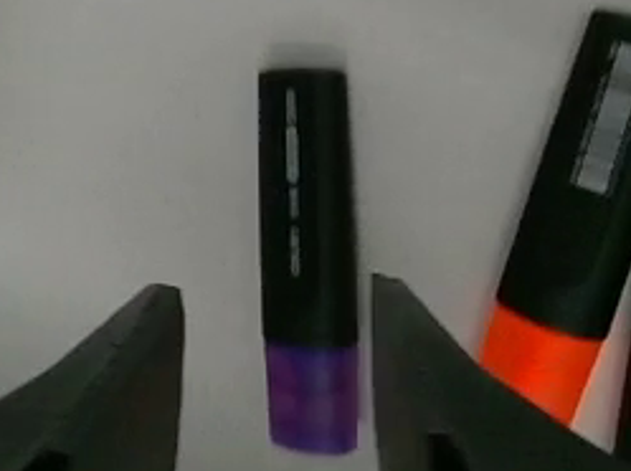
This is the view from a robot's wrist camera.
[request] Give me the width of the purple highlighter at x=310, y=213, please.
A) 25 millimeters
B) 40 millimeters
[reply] A) 25 millimeters
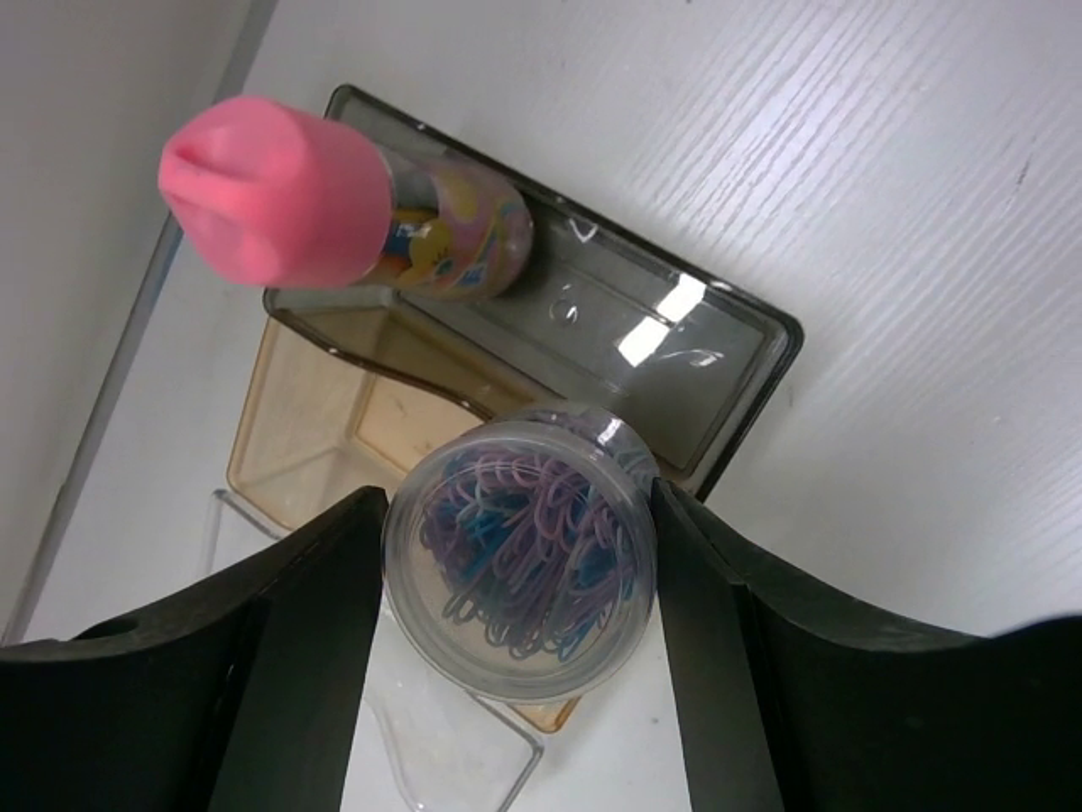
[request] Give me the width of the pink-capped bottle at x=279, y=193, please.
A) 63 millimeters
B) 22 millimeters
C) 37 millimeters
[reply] C) 37 millimeters
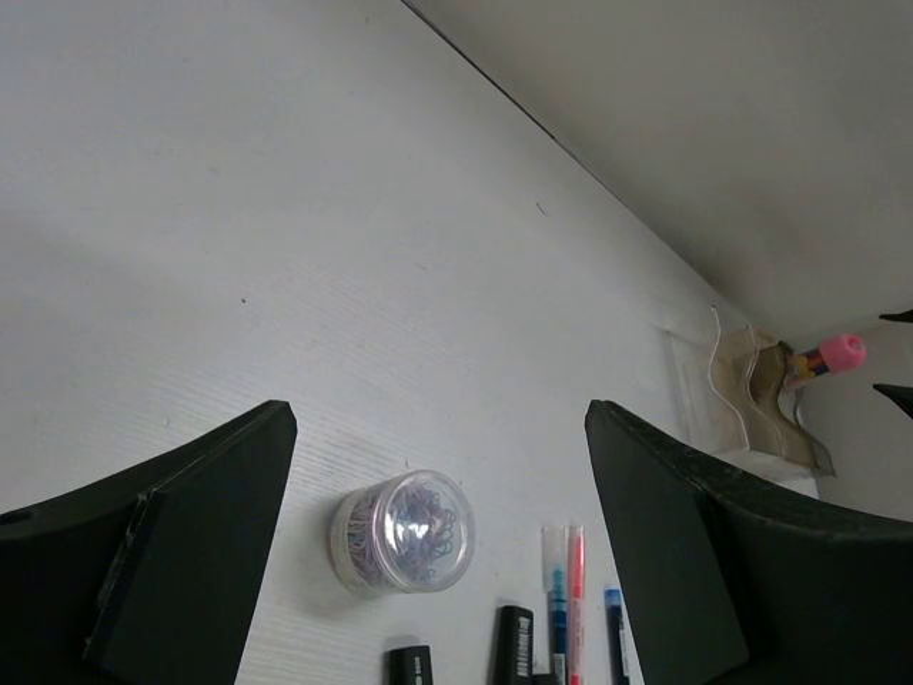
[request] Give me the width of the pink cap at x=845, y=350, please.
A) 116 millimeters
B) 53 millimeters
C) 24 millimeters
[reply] B) 53 millimeters
